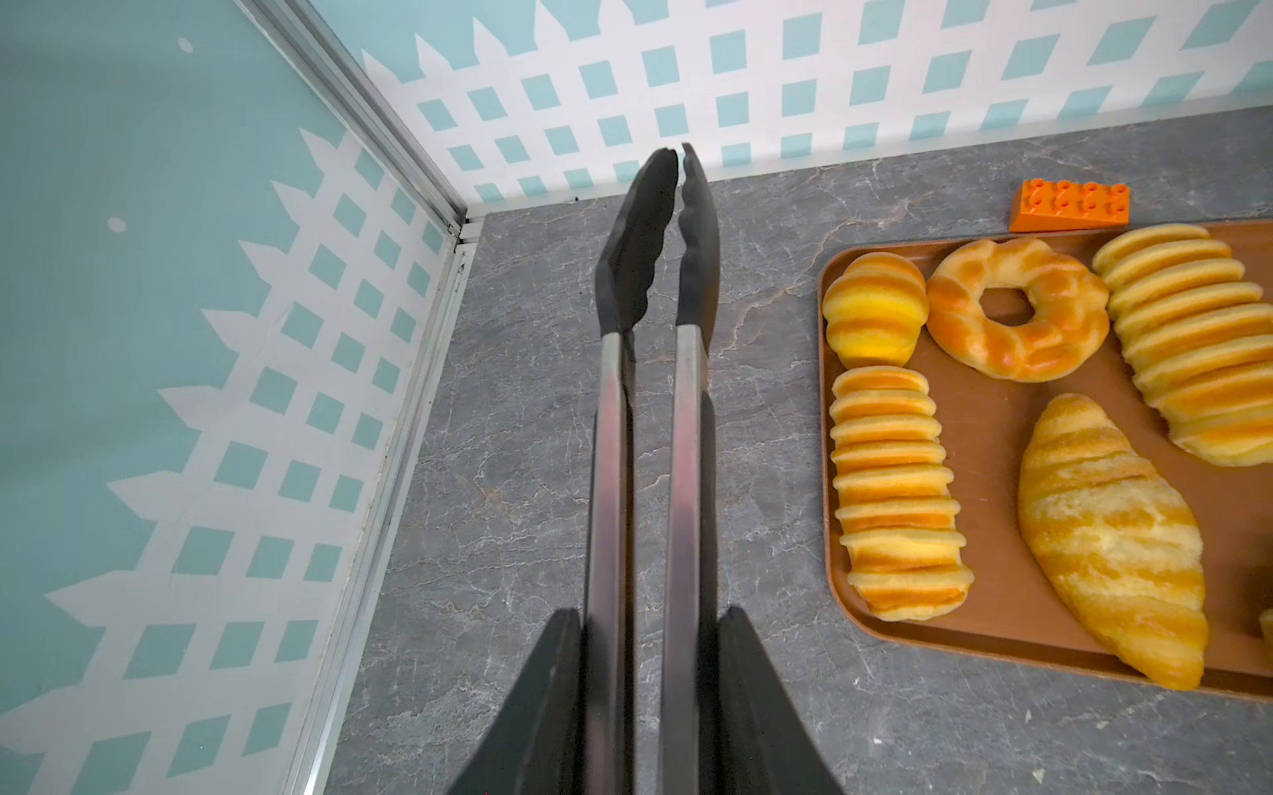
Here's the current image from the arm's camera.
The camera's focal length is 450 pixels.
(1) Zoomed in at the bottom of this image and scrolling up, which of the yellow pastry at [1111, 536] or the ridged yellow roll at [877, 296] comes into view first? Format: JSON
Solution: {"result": "the yellow pastry"}
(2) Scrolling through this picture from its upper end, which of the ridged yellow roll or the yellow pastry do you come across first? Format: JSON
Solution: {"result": "the ridged yellow roll"}
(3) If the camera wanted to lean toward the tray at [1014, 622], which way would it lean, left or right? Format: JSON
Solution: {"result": "right"}
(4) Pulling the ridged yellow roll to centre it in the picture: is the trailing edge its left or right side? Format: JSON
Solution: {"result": "right"}
